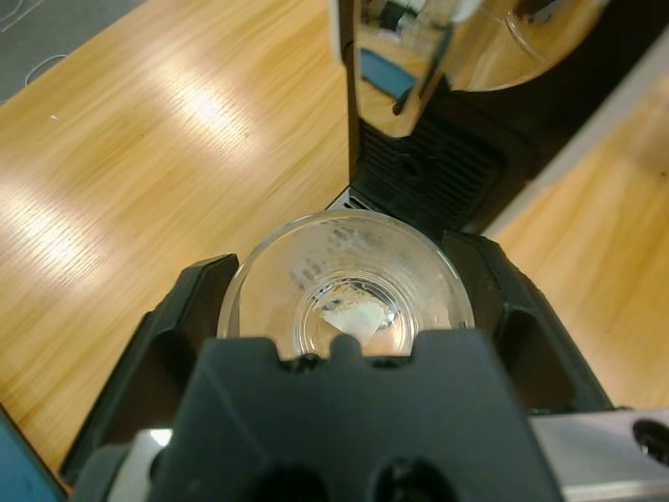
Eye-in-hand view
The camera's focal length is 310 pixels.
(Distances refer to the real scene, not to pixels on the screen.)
Input: distance between the spot at (521, 162) and the spot at (69, 31)?
Output: 214.3 cm
Input: distance between the spot at (75, 380) and the spot at (192, 81)?
Output: 26.1 cm
Input: distance between the spot at (53, 471) and the spot at (614, 31)?
Output: 31.8 cm
Input: Check whether the distance from the camera to the spot at (69, 31) is below 60 cm. Write 1 for yes and 0 for no.
Output: 0
Input: What is the depth value of the spot at (75, 380)?
Output: 20.2 cm
Input: Which is the more distant of the spot at (111, 320) and the spot at (192, 81)?
Output: The spot at (192, 81)
